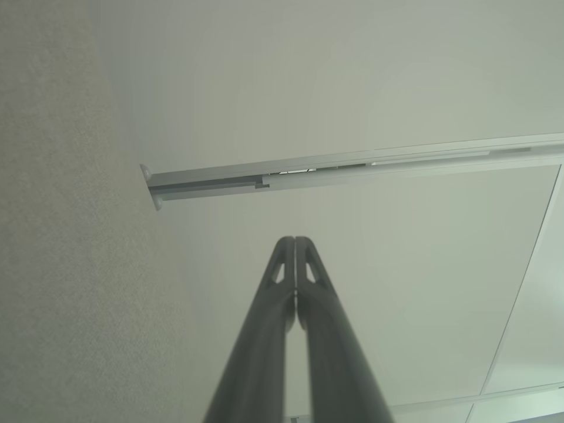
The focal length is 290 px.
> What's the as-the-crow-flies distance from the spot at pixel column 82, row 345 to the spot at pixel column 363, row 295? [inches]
Estimated: 28 in.
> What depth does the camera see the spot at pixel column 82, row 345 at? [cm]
Depth: 22 cm.
